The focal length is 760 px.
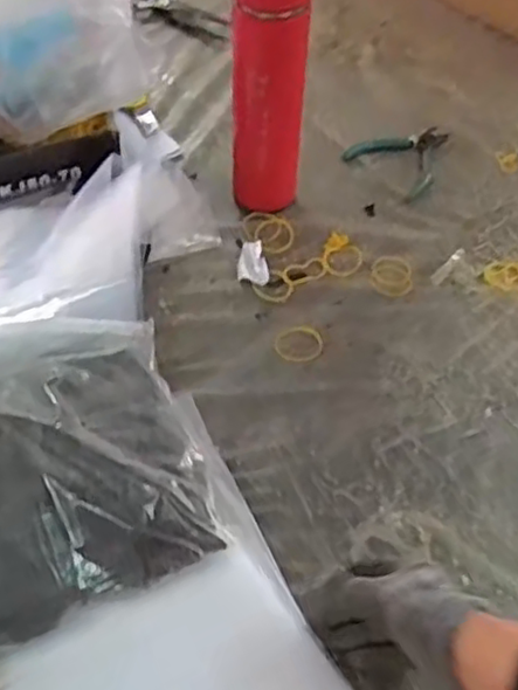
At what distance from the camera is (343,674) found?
1.633 ft

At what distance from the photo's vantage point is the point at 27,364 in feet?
1.953

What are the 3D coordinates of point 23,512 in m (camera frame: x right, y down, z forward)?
(-0.159, 0.114, 0.504)

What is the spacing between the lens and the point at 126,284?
0.661 m

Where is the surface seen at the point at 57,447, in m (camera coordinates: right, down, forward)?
(-0.141, 0.072, 0.525)

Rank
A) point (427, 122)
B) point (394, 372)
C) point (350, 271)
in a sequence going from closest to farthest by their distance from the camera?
1. point (394, 372)
2. point (350, 271)
3. point (427, 122)

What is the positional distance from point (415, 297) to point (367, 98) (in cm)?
31.3

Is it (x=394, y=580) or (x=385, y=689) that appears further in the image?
(x=385, y=689)

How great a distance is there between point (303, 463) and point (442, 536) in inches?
4.76

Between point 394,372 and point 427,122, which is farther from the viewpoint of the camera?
point 427,122

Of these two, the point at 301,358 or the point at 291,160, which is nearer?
the point at 301,358

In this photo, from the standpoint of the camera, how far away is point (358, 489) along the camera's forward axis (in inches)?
23.19

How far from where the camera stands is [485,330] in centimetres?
69.5

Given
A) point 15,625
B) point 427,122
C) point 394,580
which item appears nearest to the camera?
point 394,580

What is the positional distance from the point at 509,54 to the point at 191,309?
56.5cm

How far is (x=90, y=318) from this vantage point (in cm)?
64.4

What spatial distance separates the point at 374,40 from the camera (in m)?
0.987

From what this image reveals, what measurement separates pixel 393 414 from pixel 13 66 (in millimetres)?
466

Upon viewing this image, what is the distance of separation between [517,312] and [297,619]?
1.182ft

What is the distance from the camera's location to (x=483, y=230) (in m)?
0.767

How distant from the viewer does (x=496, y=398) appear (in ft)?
2.129

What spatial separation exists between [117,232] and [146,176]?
2.30 inches

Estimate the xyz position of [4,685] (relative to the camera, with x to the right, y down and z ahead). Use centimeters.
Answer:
(-16.5, 22.0, 47.2)
